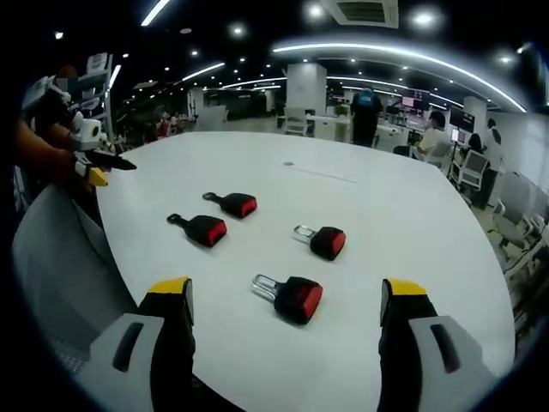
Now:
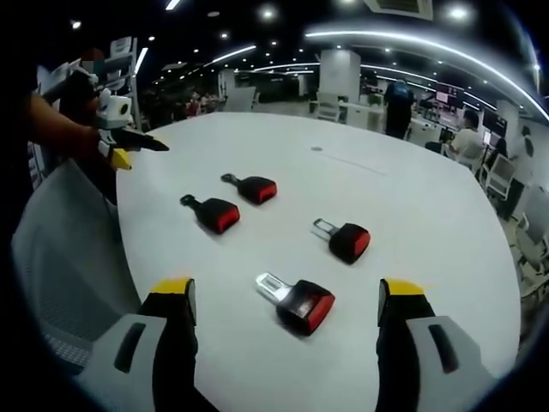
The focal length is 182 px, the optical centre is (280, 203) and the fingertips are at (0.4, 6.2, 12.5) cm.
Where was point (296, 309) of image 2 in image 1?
[291, 301]
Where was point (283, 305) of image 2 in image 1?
[279, 300]
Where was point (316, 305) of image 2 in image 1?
[308, 295]
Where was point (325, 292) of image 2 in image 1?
[314, 283]
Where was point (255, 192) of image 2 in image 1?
[237, 207]
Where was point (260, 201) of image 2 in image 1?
[242, 215]
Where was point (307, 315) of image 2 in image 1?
[302, 305]
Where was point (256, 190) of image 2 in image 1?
[238, 205]
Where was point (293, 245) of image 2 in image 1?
[279, 250]
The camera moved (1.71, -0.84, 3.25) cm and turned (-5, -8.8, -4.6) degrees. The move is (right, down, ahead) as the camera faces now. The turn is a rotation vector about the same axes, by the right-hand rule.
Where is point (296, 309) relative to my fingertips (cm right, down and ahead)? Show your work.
Same point in image 1: (291, 301)
Lens distortion: too large to triangulate
Depth ≈ 15.4 cm
Right of the camera ≈ 1.6 cm
Down from the camera ≈ 10.3 cm
Offset = (right, down, depth) - fingertips = (1.6, 10.3, 15.4) - (0.4, 6.2, 12.5) = (1.2, 4.1, 2.9) cm
Between the fingers? no
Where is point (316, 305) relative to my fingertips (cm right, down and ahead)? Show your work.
Same point in image 1: (308, 295)
Lens distortion: too large to triangulate
Depth ≈ 15.5 cm
Right of the camera ≈ 3.5 cm
Down from the camera ≈ 9.9 cm
Offset = (right, down, depth) - fingertips = (3.5, 9.9, 15.5) - (0.4, 6.2, 12.5) = (3.1, 3.7, 3.0) cm
Between the fingers? no
